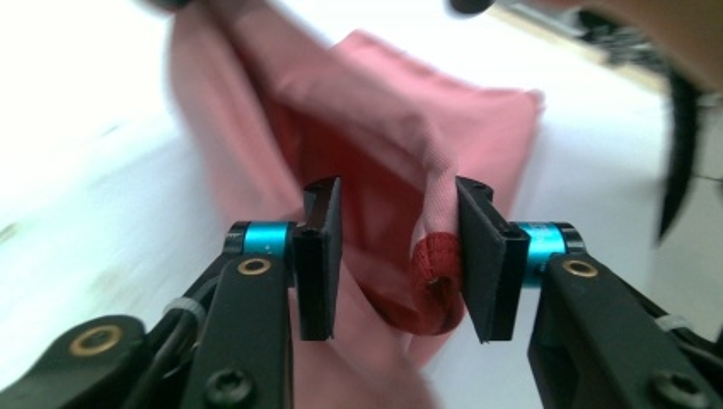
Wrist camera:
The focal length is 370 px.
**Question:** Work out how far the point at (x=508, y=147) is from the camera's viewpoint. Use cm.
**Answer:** The point at (x=508, y=147) sits about 25.8 cm away.

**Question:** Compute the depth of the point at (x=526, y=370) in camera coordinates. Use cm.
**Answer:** About 15.7 cm from the camera.

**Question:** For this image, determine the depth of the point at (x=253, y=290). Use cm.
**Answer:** It's roughly 6.5 cm from the lens.

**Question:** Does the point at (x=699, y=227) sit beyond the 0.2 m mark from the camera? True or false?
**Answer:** true

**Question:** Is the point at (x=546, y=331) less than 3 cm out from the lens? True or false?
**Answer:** false

